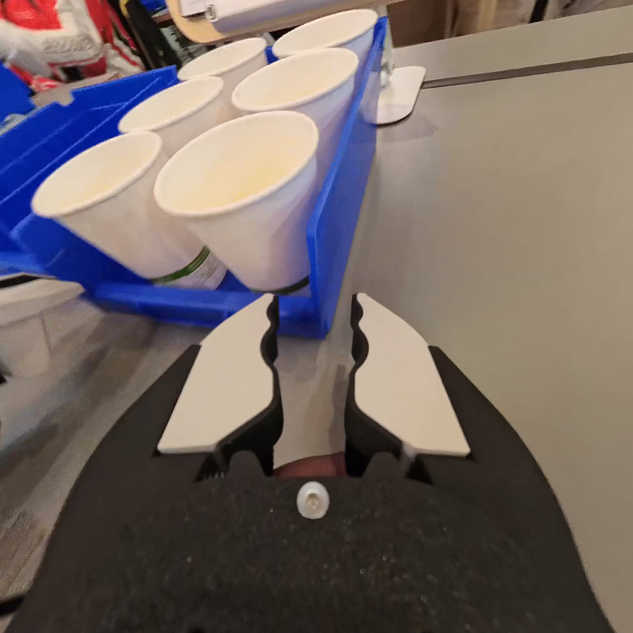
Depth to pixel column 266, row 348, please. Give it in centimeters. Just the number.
9.4

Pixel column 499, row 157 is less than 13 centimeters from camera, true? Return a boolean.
false

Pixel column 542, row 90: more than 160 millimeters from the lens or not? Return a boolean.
true

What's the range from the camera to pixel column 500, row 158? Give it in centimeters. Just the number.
26.0

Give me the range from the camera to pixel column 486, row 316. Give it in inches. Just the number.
7.0

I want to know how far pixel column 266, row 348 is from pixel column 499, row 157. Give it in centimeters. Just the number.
30.8

